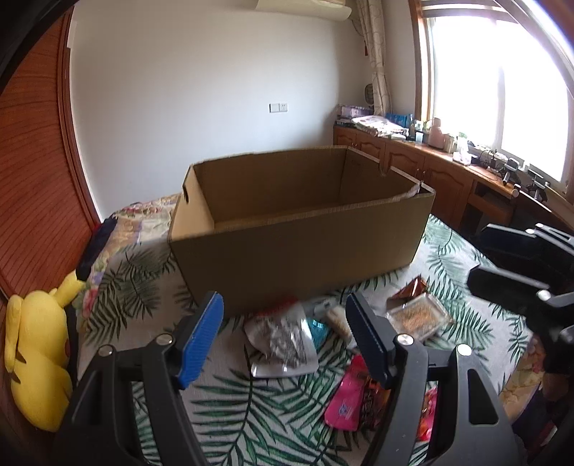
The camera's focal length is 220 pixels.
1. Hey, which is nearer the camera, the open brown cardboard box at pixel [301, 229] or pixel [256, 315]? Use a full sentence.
Between the open brown cardboard box at pixel [301, 229] and pixel [256, 315], the one closer to the camera is the open brown cardboard box at pixel [301, 229].
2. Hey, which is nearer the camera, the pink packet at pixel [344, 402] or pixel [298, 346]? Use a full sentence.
Between the pink packet at pixel [344, 402] and pixel [298, 346], the one closer to the camera is the pink packet at pixel [344, 402].
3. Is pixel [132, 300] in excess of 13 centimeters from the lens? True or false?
True.
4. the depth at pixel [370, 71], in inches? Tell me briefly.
Pixel [370, 71] has a depth from the camera of 69.1 inches.
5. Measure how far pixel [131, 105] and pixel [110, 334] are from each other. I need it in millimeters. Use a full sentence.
Taking depth into account, pixel [131, 105] and pixel [110, 334] are 1934 millimeters apart.
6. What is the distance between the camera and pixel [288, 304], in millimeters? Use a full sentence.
Seen from the camera, pixel [288, 304] lies at a depth of 232 millimeters.
